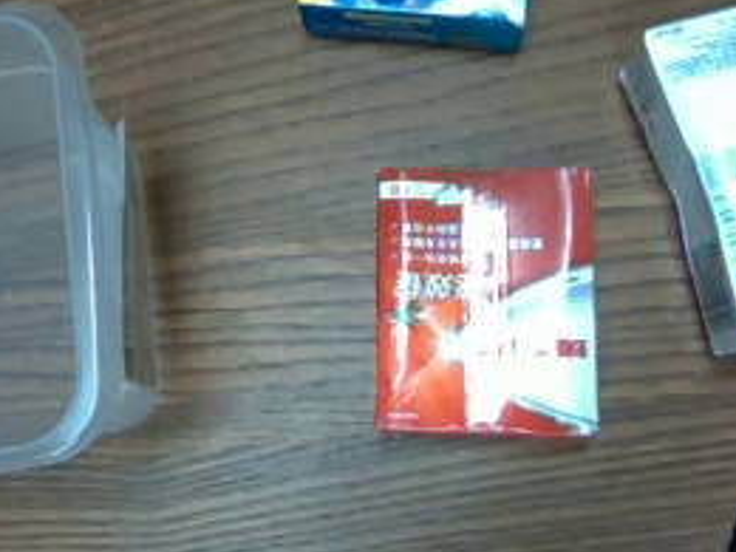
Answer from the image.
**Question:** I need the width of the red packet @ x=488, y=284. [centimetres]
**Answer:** roughly 6.8 cm

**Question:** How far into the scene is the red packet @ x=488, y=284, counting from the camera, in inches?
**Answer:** I'd say 11.7 in.

